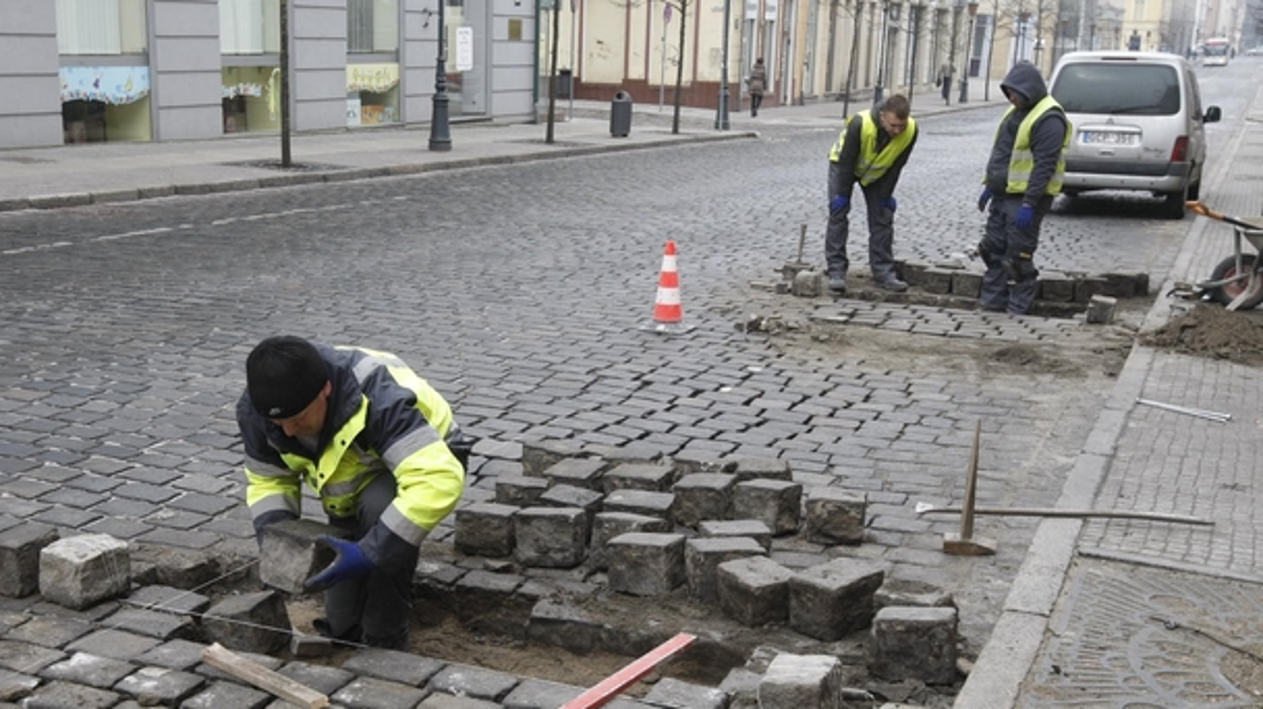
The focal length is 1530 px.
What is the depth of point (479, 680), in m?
4.770
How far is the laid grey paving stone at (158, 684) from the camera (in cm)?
463.3
